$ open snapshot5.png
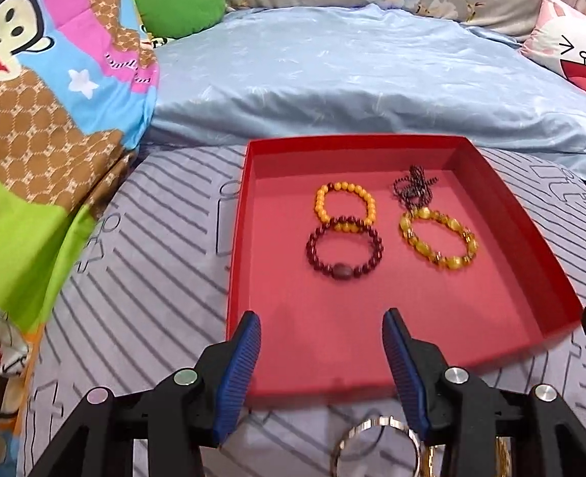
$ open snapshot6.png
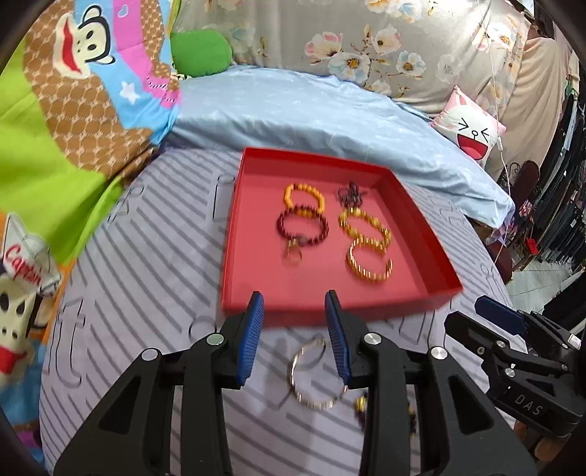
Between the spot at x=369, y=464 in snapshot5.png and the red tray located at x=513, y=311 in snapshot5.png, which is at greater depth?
the red tray located at x=513, y=311 in snapshot5.png

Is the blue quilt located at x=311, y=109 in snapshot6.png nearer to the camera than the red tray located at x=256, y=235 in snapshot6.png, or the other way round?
the red tray

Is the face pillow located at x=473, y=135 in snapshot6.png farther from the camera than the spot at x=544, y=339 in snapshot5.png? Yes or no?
yes

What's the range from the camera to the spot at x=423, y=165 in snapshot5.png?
roughly 0.329 m

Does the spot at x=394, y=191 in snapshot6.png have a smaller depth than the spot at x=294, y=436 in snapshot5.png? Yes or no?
no

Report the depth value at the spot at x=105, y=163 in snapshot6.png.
roughly 0.244 m

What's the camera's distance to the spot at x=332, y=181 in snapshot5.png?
roughly 0.326 m

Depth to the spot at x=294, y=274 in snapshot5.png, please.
roughly 0.252 m

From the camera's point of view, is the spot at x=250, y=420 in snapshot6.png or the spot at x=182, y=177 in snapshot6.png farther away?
the spot at x=182, y=177 in snapshot6.png

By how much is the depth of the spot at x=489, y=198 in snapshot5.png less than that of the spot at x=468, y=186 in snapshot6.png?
0.251 m

